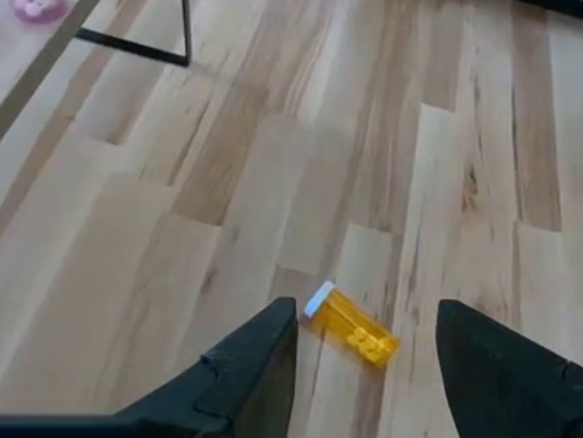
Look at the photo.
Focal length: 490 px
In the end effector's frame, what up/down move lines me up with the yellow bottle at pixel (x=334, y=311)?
Down by 0.096 m.
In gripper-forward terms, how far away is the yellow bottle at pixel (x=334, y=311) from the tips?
0.183 m.
